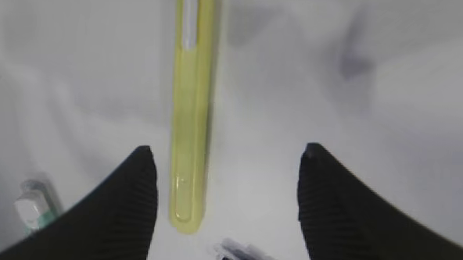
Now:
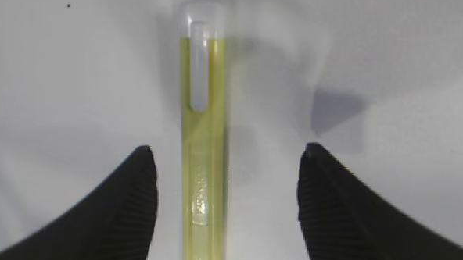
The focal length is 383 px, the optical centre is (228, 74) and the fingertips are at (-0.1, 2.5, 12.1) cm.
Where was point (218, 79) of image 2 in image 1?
[206, 24]
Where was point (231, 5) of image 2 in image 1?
out of view
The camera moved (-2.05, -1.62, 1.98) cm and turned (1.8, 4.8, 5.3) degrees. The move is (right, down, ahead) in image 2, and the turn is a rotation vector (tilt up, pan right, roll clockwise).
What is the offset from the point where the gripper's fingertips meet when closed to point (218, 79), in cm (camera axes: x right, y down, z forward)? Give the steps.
In image 1: (206, 24)
Lens distortion: small
Without the rotation = (206, 24) rotated by (-1.8, -4.8, -5.3) degrees = (170, 40)
Parallax in x = 170 - 218 = -48 px
Pixels from centre = 170 - 228 = -58 px
Depth = (focal length * move right - pixels from centre * move ahead) / parallax = (383 * (-2.05) - (-58) * 1.98) / (-48) = (-785.15 - (-114.84)) / (-48) = -670.31 / (-48) = 14.0 cm
Right of the camera = (x - centre x) * depth / focal length = (218 - 228) * 14.0 / 383 = -0.4 cm
Down from the camera = (y - centre y) * depth / focal length = (79 - 74) * 14.0 / 383 = 0.2 cm
Offset = (right, down, depth) - fingertips = (-0.4, 0.2, 14.0) - (-0.1, 2.5, 12.1) = (-0.3, -2.3, 1.9) cm
Between the fingers? no
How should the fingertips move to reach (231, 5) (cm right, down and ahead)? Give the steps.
In image 1: out of view, so can't triangulate
Depth by eye: about 13.3 cm
Right of the camera = (x - centre x) * depth / focal length = (231 - 228) * 13.3 / 383 = 0.1 cm
Down from the camera = (y - centre y) * depth / focal length = (5 - 74) * 13.3 / 383 = -2.4 cm
Offset = (right, down, depth) - fingertips = (0.1, -2.4, 13.3) - (-0.1, 2.5, 12.1) = (0.2, -4.9, 1.2) cm
Between the fingers? no
